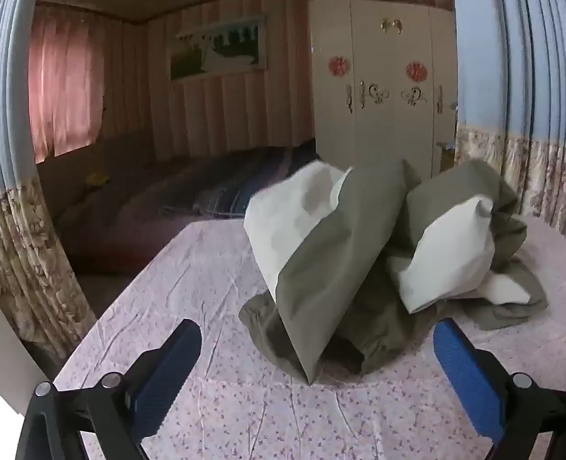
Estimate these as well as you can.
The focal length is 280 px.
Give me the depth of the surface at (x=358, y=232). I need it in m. I'd say 0.302 meters.
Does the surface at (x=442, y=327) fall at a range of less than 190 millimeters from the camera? yes
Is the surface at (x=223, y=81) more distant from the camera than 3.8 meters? no
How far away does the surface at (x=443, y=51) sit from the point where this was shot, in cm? About 208.0 centimeters from the camera.
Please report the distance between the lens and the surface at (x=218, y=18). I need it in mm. The surface at (x=218, y=18) sits about 2677 millimeters away.
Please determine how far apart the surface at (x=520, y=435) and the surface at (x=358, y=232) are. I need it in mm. Roughly 273 millimeters.
